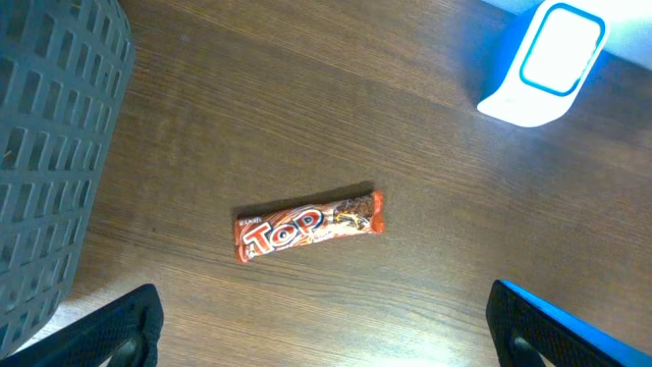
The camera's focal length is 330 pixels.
fingertips to the red snack packet (inches): 11.4
